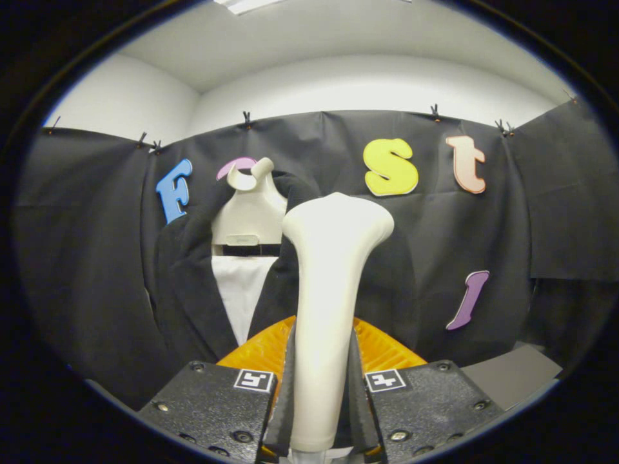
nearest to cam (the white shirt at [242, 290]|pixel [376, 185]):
white shirt at [242, 290]
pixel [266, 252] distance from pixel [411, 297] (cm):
18.4
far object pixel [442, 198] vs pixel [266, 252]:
pixel [442, 198]
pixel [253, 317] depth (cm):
21.1
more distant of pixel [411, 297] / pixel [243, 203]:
pixel [243, 203]
